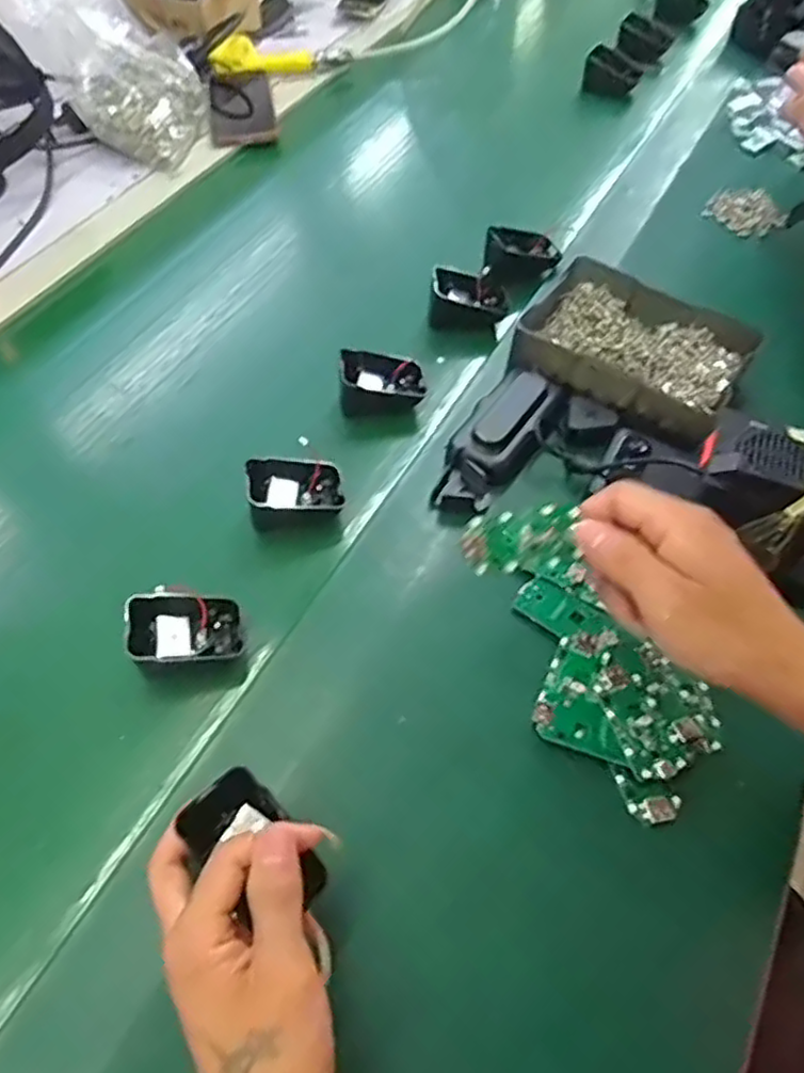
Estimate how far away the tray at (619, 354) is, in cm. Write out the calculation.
Edge pixels: (530, 305), (730, 399)
Actual size ≈ 17.5 cm
Size in pixels = √((730 - 530)² + (399 - 305)²) = 221 px
Focal length ≈ 710 px
Distance from the camera = focal length × actual size / size in pixels = 710 × 17.5 / 221 = 56.2 cm
